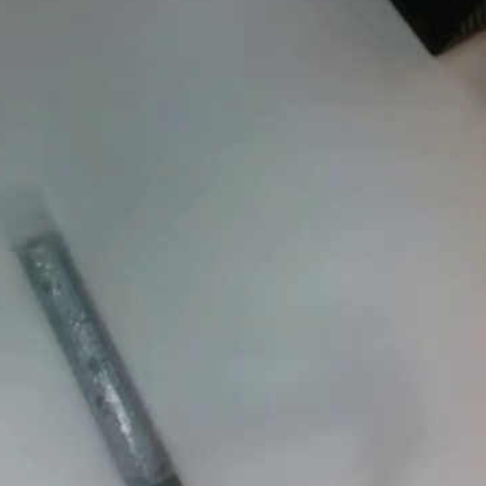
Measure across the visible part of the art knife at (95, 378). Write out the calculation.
Actual size: about 1.5 cm
Endpoints: (79, 386), (124, 364)
Apparent size = sqrt((124 - 79)^2 + (386 - 364)^2) = 50 px
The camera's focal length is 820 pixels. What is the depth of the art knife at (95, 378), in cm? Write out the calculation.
Distance = focal length * actual size / apparent size = 820 * 1.5 / 50 = 24.6 cm
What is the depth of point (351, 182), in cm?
26.8
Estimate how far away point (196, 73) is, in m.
0.276
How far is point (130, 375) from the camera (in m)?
0.247
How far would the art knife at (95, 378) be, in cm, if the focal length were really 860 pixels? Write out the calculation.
Distance = focal length * actual size / apparent size = 860 * 1.5 / 50 = 25.8 cm
